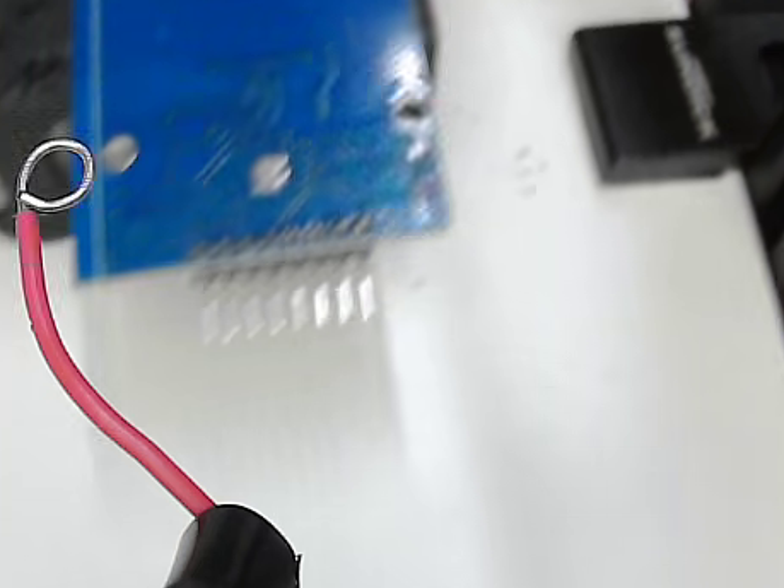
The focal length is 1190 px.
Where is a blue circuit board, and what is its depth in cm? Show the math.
Position in the image: (250, 43)
Edge pixels: (75, 83), (426, 40)
Span in the image = sqrt((426 - 75)^2 + (83 - 40)^2) = 354 px
Actual span: about 8.8 cm
Depth = focal length * actual span / span in the image = 1190 * 8.8 / 354 = 29.6 cm
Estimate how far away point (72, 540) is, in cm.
31.8
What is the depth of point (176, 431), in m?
0.331
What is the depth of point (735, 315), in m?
0.346
